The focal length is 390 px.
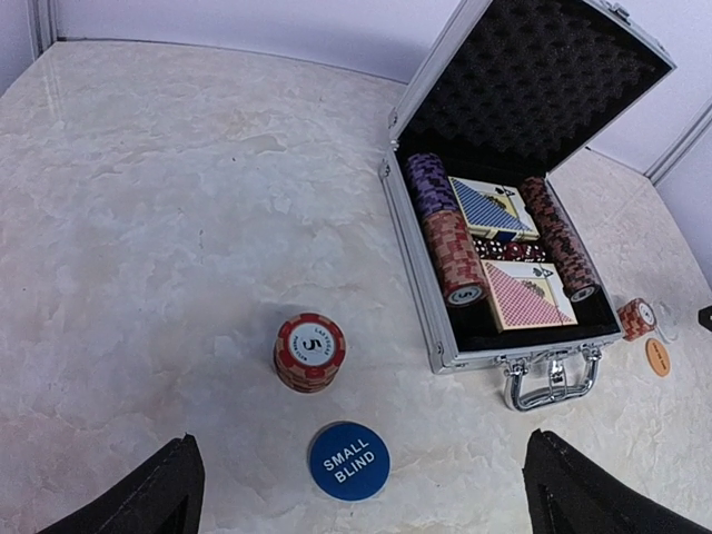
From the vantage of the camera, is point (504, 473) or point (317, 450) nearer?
point (317, 450)

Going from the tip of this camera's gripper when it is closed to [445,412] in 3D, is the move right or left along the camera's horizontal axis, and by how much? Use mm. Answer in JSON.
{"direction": "right", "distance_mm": 60}

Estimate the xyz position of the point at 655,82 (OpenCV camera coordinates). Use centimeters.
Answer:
(27.0, -16.7, 25.6)

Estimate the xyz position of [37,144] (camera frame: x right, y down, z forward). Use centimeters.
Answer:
(-30.1, -11.6, 27.2)

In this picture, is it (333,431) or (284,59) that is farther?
(284,59)

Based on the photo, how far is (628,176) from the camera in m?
0.63

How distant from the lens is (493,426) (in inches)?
10.12

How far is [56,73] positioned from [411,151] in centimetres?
42.6

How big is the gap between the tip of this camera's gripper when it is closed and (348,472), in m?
0.14

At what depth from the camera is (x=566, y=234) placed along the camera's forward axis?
348 millimetres

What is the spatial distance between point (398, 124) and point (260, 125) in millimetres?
138

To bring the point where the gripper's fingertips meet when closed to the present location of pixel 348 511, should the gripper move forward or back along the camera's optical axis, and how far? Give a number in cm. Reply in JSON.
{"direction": "forward", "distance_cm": 10.5}

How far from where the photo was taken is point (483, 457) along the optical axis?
241 millimetres

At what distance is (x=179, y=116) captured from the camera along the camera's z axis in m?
0.34

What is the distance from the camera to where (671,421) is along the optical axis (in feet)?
1.02

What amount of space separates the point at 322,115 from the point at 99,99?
0.808ft

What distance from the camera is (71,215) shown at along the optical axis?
9.77 inches

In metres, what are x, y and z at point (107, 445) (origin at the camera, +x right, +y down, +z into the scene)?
(-0.142, 0.101, 0.177)

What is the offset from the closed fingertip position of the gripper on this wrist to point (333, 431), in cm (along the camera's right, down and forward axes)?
(-1.6, 4.8, 12.9)

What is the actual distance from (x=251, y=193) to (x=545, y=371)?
285 mm

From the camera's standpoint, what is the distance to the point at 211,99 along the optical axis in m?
0.37

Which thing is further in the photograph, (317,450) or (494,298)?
(494,298)

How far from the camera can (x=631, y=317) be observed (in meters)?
0.34

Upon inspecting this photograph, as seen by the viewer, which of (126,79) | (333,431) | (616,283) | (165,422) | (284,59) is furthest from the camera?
(284,59)

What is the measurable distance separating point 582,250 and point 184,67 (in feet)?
1.58

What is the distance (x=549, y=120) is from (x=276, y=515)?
1.321 feet

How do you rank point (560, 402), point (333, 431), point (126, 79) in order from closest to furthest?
point (333, 431) → point (560, 402) → point (126, 79)
